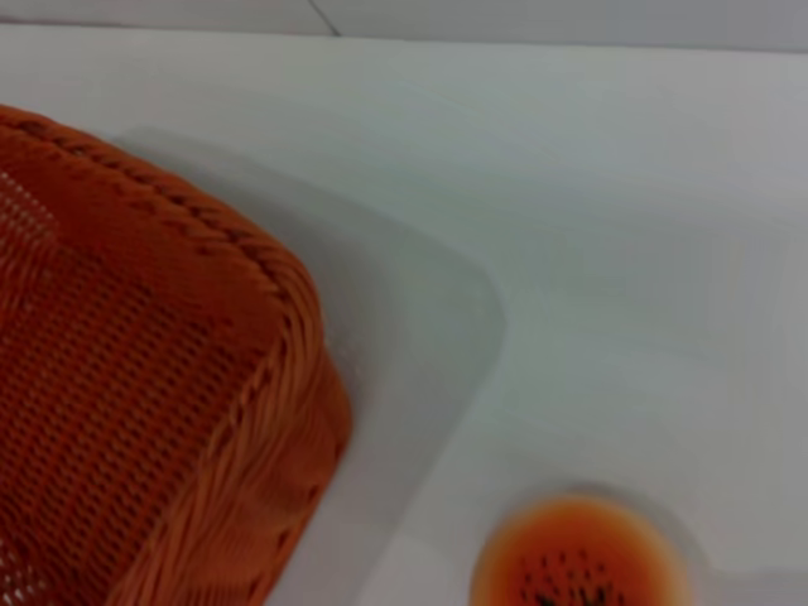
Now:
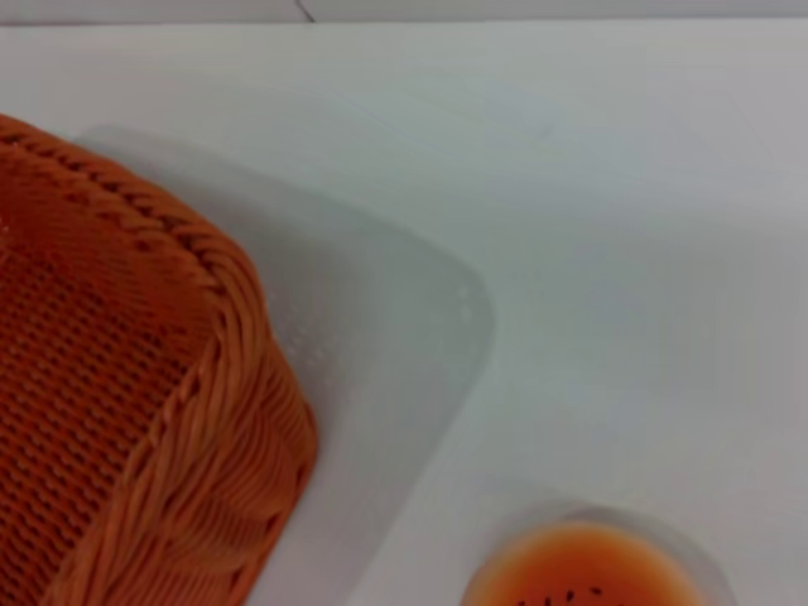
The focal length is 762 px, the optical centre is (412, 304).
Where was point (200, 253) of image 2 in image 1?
[262, 262]
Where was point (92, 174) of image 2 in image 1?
[159, 187]
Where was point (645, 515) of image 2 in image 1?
[637, 488]
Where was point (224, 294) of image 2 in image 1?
[287, 299]
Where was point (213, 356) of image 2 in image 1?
[280, 352]
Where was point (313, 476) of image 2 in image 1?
[348, 452]
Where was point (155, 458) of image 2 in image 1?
[236, 436]
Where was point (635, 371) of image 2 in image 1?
[631, 365]
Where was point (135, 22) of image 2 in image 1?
[171, 28]
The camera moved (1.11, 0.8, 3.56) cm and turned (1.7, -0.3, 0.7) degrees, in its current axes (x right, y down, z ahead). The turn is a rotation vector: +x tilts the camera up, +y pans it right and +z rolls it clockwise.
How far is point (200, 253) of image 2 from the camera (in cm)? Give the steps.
In image 1: (262, 262)
Lens distortion: small
Corrected for the turn = (262, 262) rotated by (-1.7, 0.3, -0.7) degrees = (266, 286)
Parallax in x = 266 - 200 = 66 px
Pixels from centre = 266 - 412 = -146 px
Depth = (focal length * move right - pixels from centre * move ahead) / parallax = (762 * 1.11 - (-146) * 3.56) / 66 = (845.82 - (-519.76)) / 66 = 1365.58 / 66 = 20.7 cm
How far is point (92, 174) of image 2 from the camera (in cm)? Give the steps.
In image 1: (159, 187)
Lens distortion: small
Corrected for the turn = (159, 187) rotated by (-1.7, 0.3, -0.7) degrees = (163, 213)
Parallax in x = 163 - 92 = 71 px
Pixels from centre = 163 - 412 = -249 px
Depth = (focal length * move right - pixels from centre * move ahead) / parallax = (762 * 1.11 - (-249) * 3.56) / 71 = (845.82 - (-886.44)) / 71 = 1732.26 / 71 = 24.4 cm
